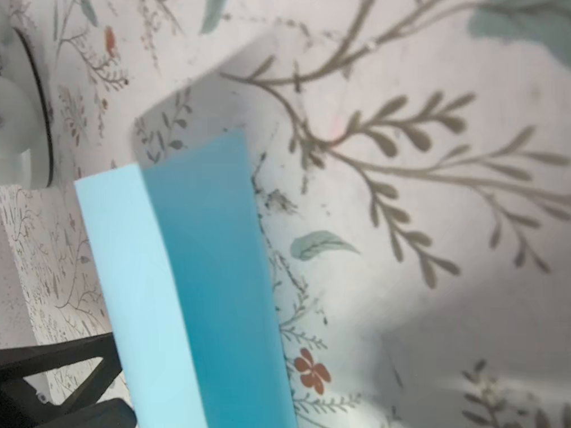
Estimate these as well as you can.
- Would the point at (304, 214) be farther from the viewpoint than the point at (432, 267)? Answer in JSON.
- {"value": true}
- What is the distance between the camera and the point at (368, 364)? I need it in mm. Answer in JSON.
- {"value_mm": 96}
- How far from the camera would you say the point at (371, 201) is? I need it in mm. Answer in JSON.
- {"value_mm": 88}
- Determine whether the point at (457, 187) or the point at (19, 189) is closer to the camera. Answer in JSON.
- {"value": "point at (457, 187)"}
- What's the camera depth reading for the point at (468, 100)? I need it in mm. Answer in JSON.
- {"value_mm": 69}
